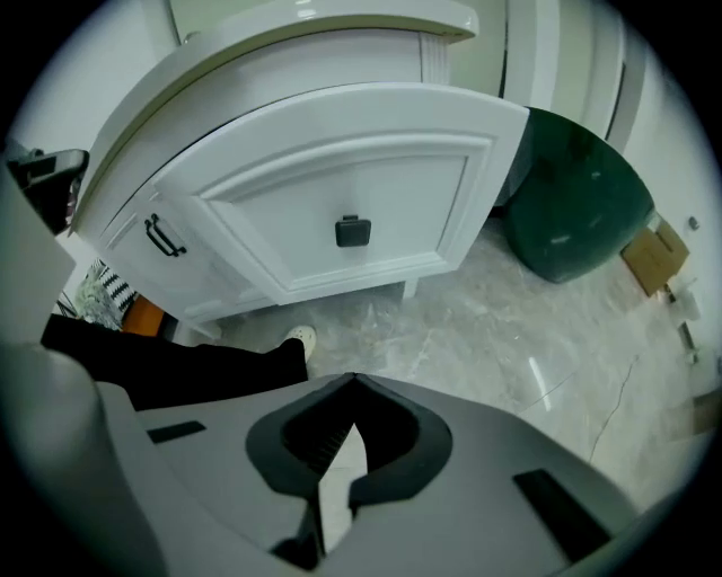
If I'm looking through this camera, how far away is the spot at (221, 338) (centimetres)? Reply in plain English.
The z-distance from the camera to the spot at (221, 338) is 70.6cm.
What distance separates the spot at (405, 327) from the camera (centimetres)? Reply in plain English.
In this image, the depth of the spot at (405, 327) is roughly 61.0cm.
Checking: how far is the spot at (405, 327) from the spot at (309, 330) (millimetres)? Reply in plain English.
distance from the spot at (405, 327) to the spot at (309, 330) is roughly 369mm
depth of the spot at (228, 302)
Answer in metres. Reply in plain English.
Looking through the camera, the spot at (228, 302) is about 0.493m away.
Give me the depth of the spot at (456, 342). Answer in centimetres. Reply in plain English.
From where the picture was taken, the spot at (456, 342) is about 54.6cm away.
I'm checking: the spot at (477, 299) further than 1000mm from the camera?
No
